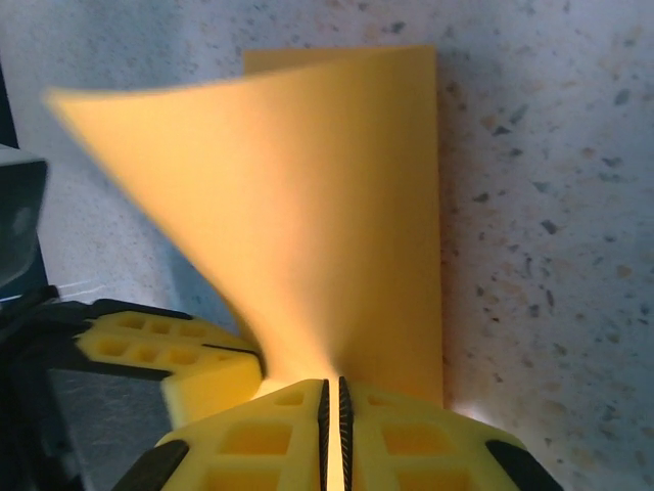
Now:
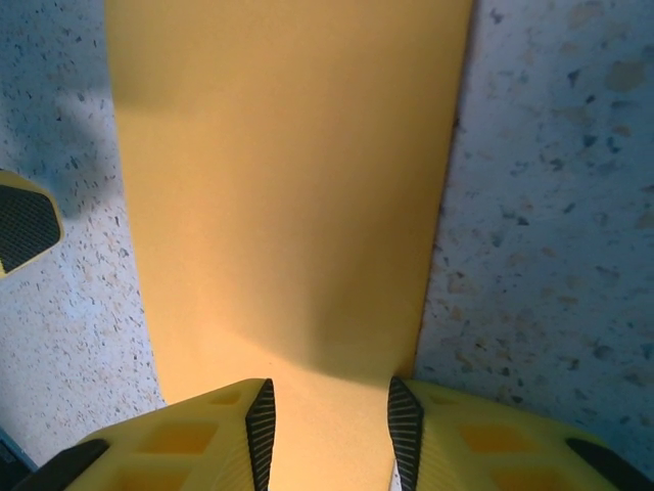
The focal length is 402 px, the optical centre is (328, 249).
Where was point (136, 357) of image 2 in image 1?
hidden
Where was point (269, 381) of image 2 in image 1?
on the gripper
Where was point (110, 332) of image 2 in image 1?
hidden
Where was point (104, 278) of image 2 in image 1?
hidden
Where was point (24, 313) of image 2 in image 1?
hidden
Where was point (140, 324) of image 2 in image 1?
hidden
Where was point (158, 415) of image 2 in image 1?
on the gripper
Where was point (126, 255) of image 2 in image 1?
hidden
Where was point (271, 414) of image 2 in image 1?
on the gripper
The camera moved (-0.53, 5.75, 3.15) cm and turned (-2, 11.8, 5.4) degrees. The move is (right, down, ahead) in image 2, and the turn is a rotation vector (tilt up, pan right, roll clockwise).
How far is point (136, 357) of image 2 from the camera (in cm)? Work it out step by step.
In image 1: hidden, so can't triangulate
Depth ≈ 16.5 cm
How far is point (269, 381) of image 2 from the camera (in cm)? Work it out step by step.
In image 1: it moves with the camera, so can't triangulate
Depth ≈ 8.8 cm
